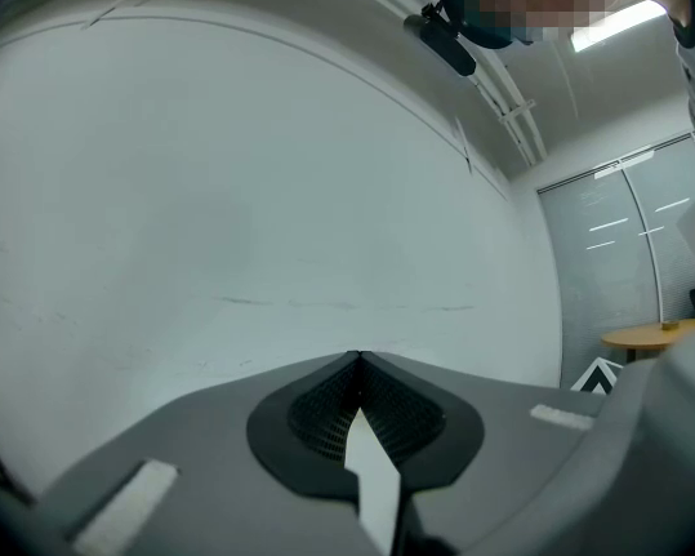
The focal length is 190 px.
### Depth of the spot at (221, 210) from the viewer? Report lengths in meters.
0.378 m.

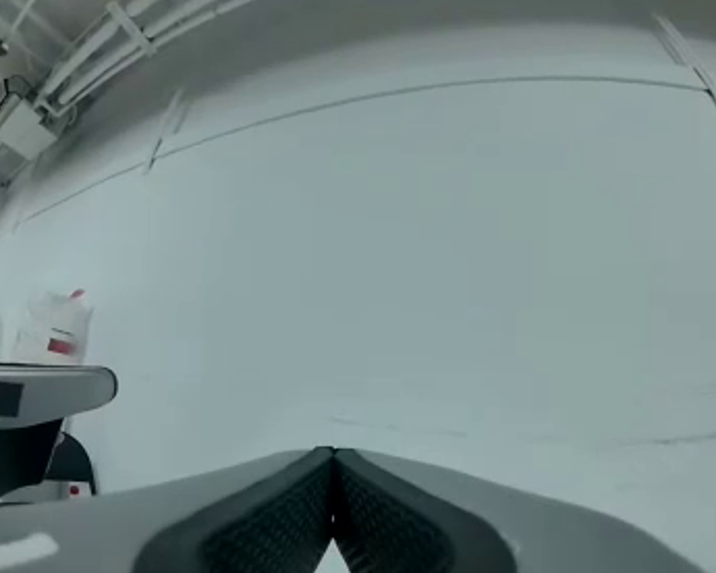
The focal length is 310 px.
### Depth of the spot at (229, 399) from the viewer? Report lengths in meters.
0.790 m.

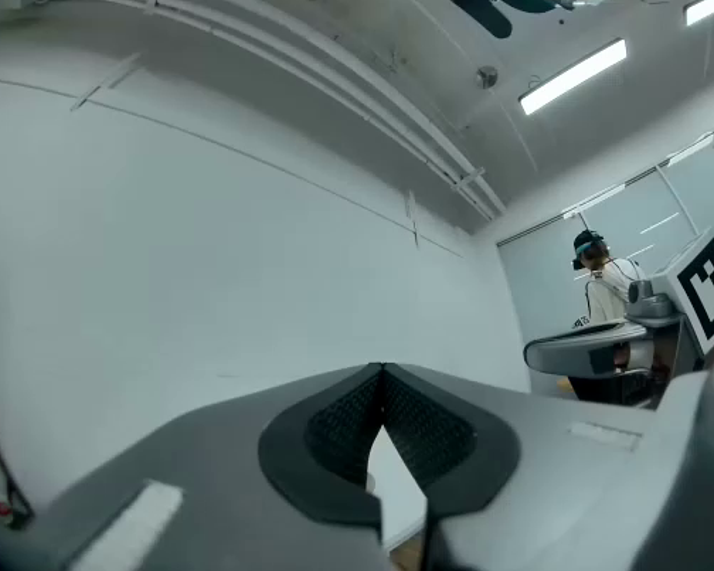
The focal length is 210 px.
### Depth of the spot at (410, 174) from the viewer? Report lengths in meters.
2.069 m.

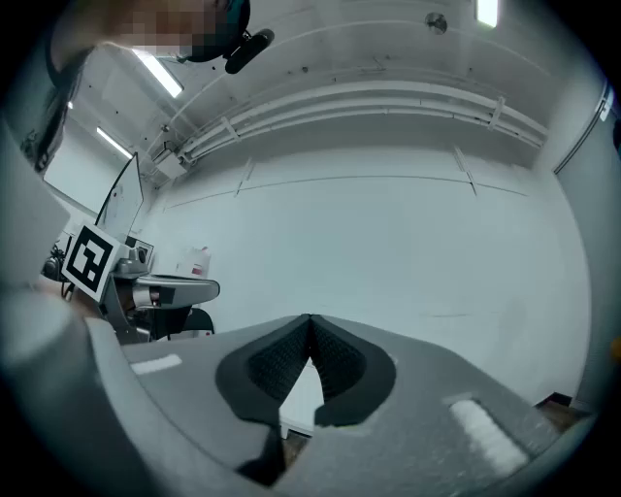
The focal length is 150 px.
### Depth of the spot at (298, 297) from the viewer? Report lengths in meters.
0.967 m.

